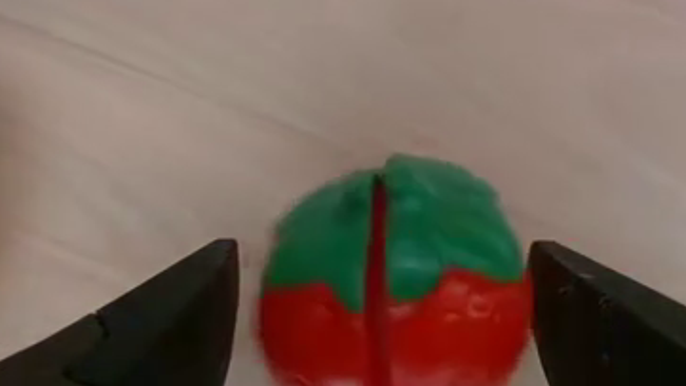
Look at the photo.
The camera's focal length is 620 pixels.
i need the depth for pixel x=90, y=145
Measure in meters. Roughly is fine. 0.13 m
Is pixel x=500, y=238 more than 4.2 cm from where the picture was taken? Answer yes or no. Yes
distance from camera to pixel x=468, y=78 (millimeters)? 122 mm
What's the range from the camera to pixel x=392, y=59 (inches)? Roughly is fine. 5 in
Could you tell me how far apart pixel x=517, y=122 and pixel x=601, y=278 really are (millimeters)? 42 mm
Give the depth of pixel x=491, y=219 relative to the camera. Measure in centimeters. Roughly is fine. 10 cm
